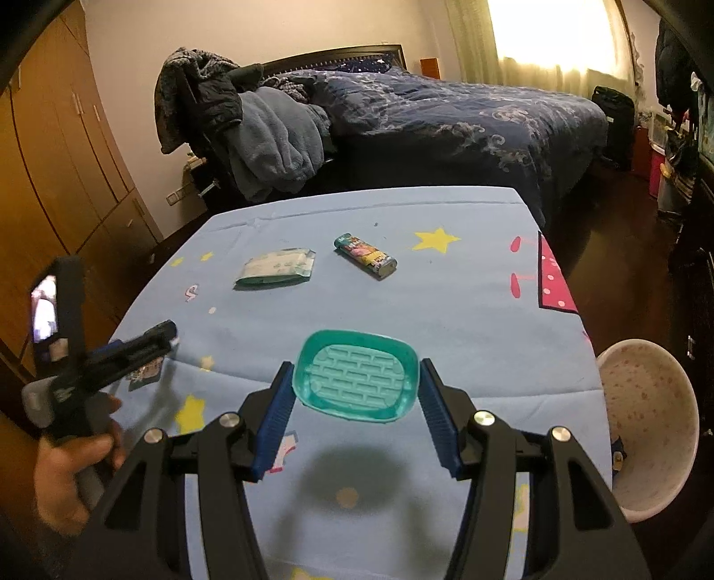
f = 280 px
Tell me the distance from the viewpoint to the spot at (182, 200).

around 172.1 cm

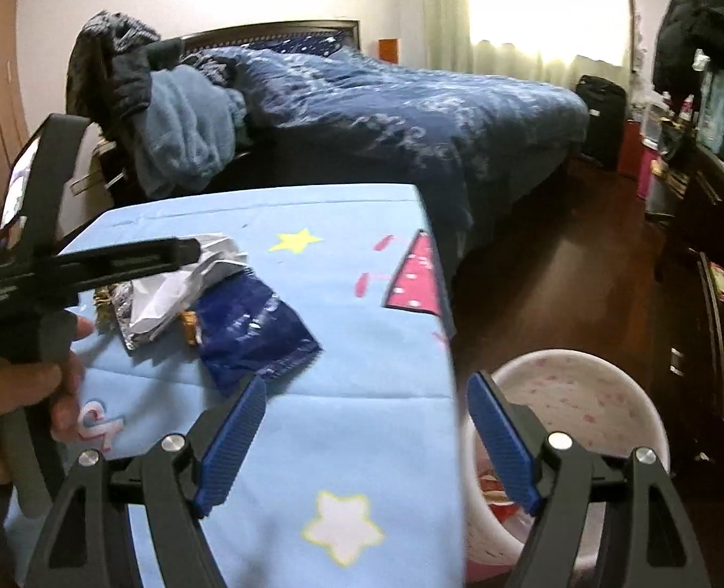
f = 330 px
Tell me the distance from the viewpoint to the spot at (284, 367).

around 19.0 cm

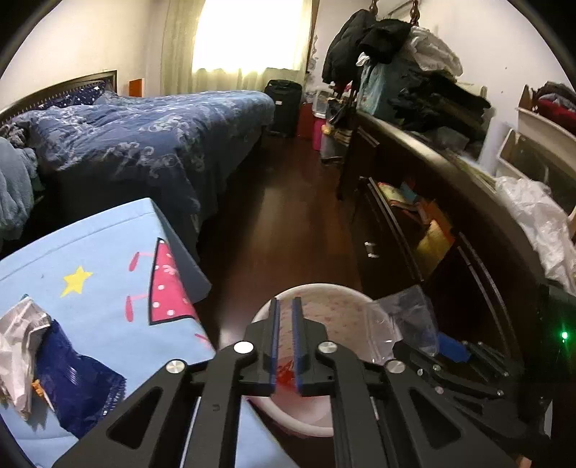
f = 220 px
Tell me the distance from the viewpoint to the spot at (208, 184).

around 75.0 cm

